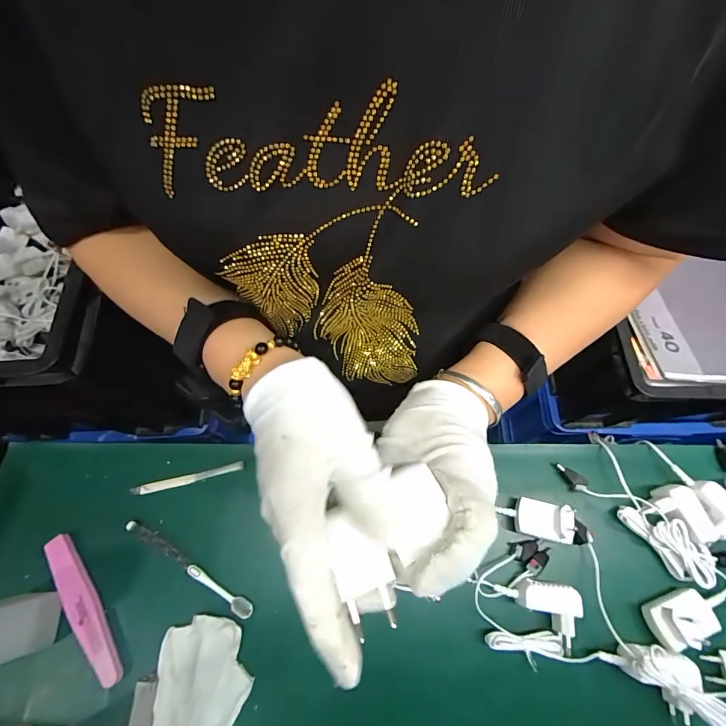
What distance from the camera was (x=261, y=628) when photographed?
0.409 meters

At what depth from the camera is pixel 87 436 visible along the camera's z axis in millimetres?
682

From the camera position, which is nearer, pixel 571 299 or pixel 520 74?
pixel 520 74

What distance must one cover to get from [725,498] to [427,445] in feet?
1.369

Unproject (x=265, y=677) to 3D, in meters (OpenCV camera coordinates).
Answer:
(-0.106, 0.342, 0.395)

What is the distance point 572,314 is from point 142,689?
1.814 ft

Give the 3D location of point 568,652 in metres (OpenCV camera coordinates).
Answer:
(0.211, 0.296, 0.372)

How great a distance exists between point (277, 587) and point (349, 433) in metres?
0.338

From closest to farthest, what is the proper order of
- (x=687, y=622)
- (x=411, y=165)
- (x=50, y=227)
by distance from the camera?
1. (x=411, y=165)
2. (x=50, y=227)
3. (x=687, y=622)

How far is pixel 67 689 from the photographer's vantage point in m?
0.401

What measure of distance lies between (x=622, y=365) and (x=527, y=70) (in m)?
0.413

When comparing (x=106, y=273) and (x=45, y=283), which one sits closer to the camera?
(x=106, y=273)

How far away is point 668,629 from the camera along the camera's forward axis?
14.73 inches

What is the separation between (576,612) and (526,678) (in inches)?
3.93

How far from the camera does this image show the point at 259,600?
1.375 ft

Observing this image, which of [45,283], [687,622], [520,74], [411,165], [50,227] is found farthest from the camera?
[45,283]

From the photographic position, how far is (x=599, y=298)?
0.278 m

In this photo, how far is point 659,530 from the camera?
1.330 feet

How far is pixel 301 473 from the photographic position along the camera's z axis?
7.11 inches

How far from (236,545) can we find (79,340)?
29.6cm

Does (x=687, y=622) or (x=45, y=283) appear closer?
(x=687, y=622)

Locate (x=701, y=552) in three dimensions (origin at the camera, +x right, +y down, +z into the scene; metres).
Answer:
(0.370, 0.207, 0.397)

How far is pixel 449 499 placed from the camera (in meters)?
0.192
